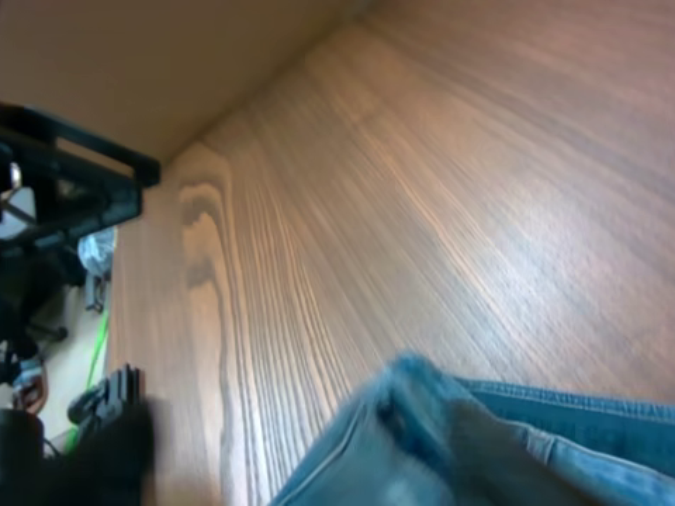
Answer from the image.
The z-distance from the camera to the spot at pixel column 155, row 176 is 10 inches.
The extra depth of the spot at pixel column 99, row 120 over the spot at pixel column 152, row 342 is 6 inches.
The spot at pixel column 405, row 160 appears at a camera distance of 19 inches.
